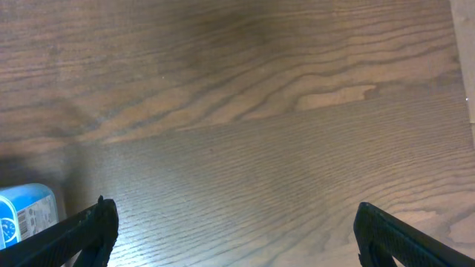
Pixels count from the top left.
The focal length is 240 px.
For the barcode, what's the left/right correction for the gripper? Give it in m.
Answer: Left 0.174 m.
how far forward along the gripper's axis is the barcode relative to the finger tips
Give it in m.
Answer: 0.076 m.
